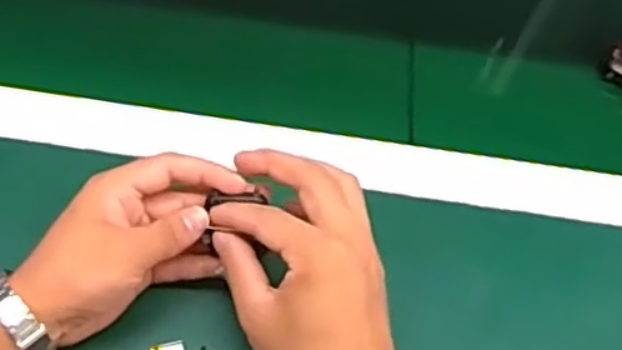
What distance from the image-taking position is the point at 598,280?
0.520 m

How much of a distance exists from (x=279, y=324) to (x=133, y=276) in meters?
0.083

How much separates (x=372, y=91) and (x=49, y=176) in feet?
0.841

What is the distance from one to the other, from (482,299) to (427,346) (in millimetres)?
49

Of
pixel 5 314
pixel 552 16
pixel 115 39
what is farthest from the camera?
pixel 552 16

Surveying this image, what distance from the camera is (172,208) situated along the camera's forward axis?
44.7cm

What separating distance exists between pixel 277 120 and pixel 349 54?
0.242 ft

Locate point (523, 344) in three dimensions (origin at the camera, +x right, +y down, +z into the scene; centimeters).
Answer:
(12.7, 10.3, 49.8)

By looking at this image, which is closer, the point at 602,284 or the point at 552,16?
the point at 602,284

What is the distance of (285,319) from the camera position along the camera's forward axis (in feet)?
1.300

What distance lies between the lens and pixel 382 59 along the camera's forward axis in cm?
63.0

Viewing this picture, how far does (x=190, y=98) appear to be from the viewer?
636 millimetres

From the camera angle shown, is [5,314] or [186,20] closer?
[5,314]

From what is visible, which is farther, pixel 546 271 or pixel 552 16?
pixel 552 16

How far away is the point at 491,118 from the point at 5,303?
419 millimetres

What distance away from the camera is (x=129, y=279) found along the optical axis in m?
0.412

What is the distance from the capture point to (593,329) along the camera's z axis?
0.505 meters

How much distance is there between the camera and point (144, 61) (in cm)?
62.6

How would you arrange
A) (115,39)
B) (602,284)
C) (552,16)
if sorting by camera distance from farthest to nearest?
(552,16), (115,39), (602,284)

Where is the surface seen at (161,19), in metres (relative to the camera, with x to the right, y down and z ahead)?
(-0.119, -0.123, 0.637)

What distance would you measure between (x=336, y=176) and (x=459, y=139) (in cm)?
27.0

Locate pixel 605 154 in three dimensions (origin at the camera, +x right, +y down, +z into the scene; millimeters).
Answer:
(217, -13, 642)

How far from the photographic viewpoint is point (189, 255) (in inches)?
18.11
